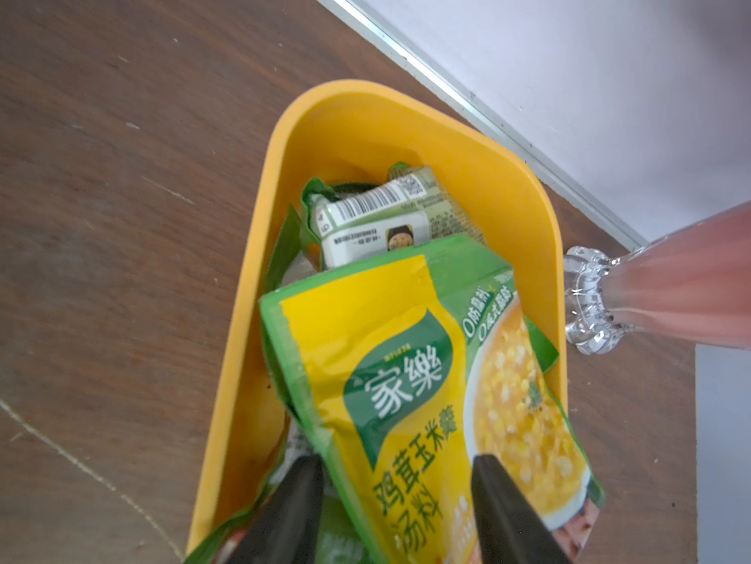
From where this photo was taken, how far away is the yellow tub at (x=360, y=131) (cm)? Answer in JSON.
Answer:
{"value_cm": 15.9}
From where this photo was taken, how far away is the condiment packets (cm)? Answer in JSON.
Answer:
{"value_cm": 12.9}
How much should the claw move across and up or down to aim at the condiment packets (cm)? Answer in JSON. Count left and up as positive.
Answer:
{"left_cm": 0.3, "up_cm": 5.1}
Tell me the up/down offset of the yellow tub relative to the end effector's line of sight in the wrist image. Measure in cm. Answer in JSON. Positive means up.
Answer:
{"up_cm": 8.0}
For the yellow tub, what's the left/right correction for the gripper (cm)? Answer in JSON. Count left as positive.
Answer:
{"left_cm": 1.2}
